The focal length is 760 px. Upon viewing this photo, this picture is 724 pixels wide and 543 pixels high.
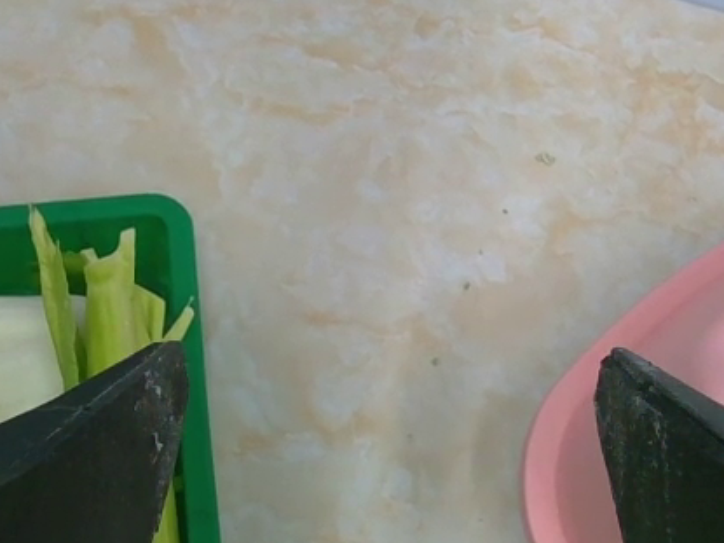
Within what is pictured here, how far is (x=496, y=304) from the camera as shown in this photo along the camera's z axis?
0.409 metres

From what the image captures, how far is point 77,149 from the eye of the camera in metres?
0.422

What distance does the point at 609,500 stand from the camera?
27.2cm

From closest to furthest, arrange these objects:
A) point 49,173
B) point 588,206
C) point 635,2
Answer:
point 49,173 < point 588,206 < point 635,2

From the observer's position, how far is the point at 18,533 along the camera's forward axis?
0.085 m

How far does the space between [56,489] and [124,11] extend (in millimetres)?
434

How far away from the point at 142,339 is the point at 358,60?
25.1 cm

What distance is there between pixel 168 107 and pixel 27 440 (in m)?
0.371

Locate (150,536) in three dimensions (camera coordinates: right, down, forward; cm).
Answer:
(-3.6, 4.5, 13.0)

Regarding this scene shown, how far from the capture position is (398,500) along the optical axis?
1.174 feet

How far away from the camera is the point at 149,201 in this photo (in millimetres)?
341

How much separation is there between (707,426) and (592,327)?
0.321m

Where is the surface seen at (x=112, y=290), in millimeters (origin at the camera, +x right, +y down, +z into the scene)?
(-94, 7, 287)

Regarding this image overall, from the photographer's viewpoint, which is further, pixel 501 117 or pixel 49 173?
pixel 501 117

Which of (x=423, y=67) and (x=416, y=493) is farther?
(x=423, y=67)

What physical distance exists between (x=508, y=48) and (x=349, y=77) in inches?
4.37

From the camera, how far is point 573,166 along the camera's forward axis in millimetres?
457

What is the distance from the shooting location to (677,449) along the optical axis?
105mm

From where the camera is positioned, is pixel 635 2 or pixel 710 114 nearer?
pixel 710 114

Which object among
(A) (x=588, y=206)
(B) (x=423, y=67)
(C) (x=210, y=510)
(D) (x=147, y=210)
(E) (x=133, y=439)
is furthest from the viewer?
(B) (x=423, y=67)

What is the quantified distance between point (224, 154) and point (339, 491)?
0.198 m

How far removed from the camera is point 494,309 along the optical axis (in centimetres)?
40.8

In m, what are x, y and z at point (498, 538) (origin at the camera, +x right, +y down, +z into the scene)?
(0.065, 0.126, 0.355)
